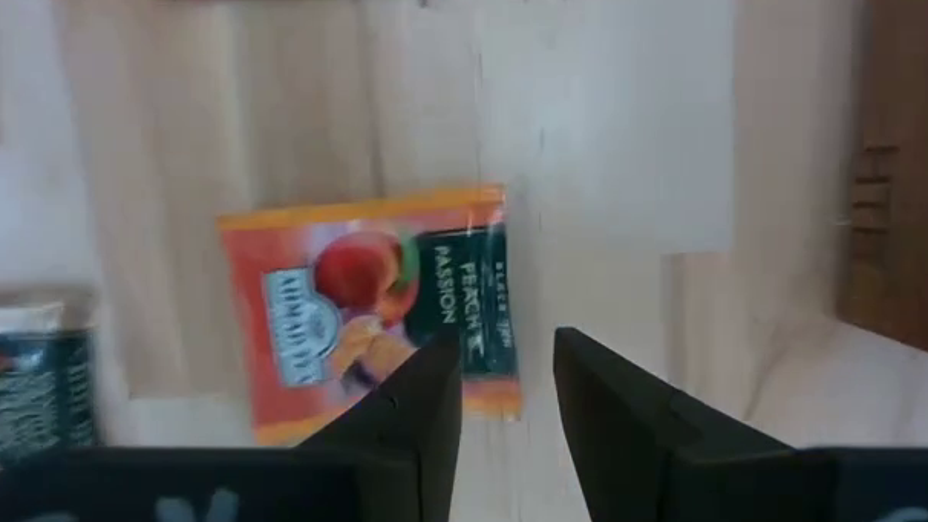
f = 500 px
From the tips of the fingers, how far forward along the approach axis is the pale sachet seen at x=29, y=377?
0.018m.

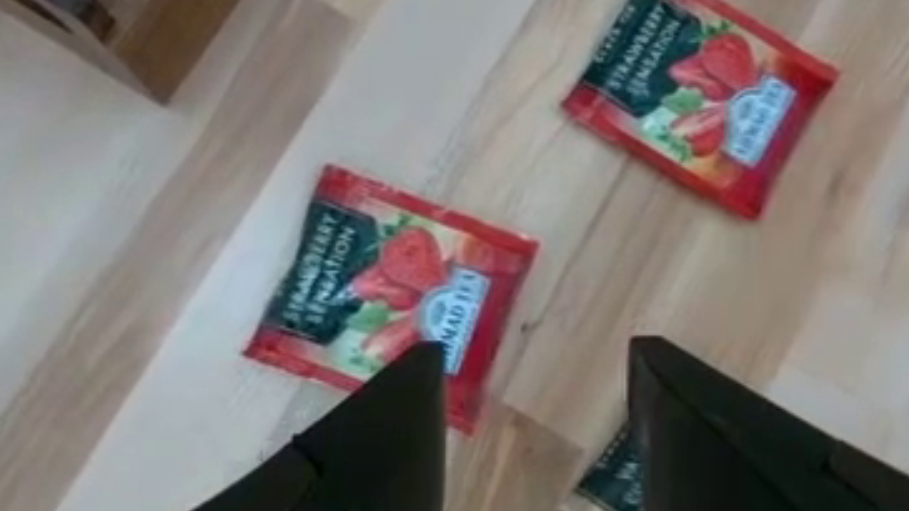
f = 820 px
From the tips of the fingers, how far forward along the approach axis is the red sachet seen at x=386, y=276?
0.139m.

